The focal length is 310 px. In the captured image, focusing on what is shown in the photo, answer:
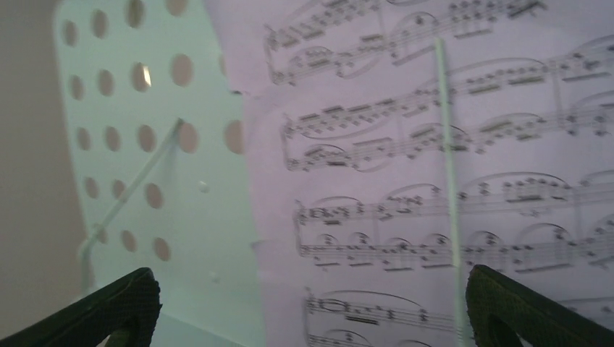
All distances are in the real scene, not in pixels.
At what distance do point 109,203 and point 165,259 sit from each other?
0.07 m

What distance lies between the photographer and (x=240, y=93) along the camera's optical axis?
0.582 ft

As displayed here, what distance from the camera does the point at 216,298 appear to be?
0.22 metres

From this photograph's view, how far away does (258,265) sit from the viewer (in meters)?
0.19

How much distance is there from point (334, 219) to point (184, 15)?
15.2 centimetres

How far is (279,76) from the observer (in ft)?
0.54

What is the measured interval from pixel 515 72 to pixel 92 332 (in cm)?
15.2

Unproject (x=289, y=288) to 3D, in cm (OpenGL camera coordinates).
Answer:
(-1.1, -6.6, -18.4)

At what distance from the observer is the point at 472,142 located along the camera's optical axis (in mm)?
125

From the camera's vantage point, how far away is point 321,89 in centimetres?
15.3

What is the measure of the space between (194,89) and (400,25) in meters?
0.13

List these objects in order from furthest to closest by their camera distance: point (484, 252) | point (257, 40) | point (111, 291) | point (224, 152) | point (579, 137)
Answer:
point (224, 152)
point (257, 40)
point (484, 252)
point (579, 137)
point (111, 291)

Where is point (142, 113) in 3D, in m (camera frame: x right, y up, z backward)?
(-0.119, 0.045, -0.221)

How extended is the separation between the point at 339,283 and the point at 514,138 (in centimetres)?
10.7

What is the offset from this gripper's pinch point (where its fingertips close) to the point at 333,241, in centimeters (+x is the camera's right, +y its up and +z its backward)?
(1.1, 0.0, -6.9)

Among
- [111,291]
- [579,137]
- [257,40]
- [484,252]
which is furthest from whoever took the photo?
[257,40]

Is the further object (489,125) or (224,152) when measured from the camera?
(224,152)

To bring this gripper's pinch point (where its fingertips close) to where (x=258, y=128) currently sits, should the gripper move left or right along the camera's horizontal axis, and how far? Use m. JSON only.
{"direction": "left", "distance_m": 0.030}

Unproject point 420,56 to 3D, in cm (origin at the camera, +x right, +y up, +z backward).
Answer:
(4.7, 5.0, -12.9)

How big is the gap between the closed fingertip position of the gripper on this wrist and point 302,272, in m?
0.09

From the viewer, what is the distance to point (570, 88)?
0.11m

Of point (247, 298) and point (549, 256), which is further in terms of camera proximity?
point (247, 298)

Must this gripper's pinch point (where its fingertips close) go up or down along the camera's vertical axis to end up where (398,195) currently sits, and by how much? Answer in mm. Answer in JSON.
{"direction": "up", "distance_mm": 25}

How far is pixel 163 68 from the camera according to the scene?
0.666 feet

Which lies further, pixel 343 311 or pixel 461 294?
pixel 343 311

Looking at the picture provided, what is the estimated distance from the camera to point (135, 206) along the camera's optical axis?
0.806ft

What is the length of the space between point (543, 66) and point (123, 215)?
287 mm
